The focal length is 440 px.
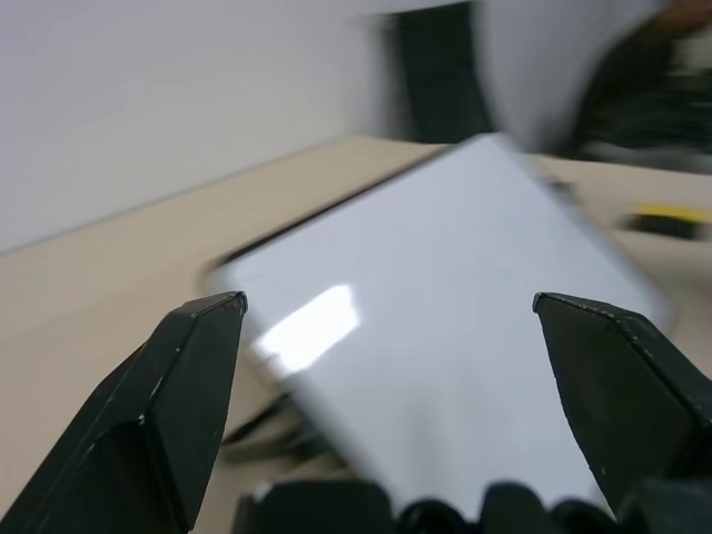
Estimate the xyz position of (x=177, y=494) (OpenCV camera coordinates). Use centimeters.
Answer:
(-2.7, 3.4, 6.5)

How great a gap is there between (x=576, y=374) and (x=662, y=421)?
2.3cm

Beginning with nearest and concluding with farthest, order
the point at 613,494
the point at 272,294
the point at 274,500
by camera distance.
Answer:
the point at 274,500 < the point at 613,494 < the point at 272,294

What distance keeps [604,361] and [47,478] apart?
0.279ft

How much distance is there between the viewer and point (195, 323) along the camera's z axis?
75 mm

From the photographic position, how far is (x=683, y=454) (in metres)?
0.060

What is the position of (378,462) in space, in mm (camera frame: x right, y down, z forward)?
(10, 85, 192)

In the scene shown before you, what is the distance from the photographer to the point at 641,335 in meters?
0.072

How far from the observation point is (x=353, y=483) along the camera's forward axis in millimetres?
56

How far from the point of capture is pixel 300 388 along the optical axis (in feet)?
0.682

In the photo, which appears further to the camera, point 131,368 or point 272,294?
point 272,294

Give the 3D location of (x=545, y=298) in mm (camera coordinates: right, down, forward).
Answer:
(44, 7, 101)

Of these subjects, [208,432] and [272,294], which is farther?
[272,294]

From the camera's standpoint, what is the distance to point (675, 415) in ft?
0.199

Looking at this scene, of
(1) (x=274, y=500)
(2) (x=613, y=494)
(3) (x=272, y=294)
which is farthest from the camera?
(3) (x=272, y=294)

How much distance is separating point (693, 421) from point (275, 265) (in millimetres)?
189

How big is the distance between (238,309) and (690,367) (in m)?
0.086

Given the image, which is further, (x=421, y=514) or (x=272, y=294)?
(x=272, y=294)

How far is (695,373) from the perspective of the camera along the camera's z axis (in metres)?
0.065

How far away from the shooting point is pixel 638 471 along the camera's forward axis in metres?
0.068

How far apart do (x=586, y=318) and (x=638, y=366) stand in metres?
0.016

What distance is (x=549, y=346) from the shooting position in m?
0.099

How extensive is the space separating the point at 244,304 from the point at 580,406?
0.249ft
